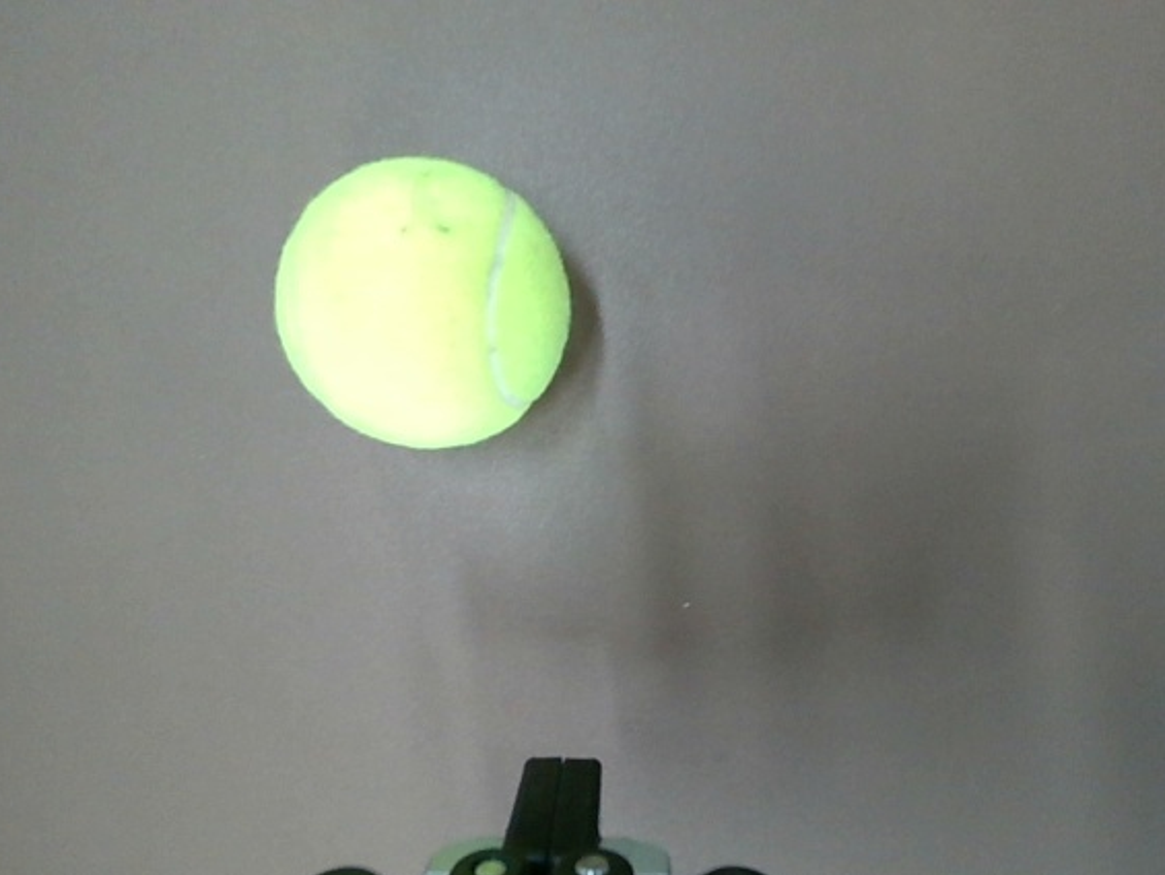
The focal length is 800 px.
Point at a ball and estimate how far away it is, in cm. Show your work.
Pixel: (421, 302)
Edge pixels: (423, 157), (423, 448)
Size in the image = 448 - 157 = 291 px
Real size ≈ 6.5 cm
Distance from the camera = focal length * real size / size in the image = 800 * 6.5 / 291 = 17.9 cm
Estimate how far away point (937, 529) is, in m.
0.225
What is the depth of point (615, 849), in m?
0.137
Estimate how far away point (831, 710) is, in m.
0.235
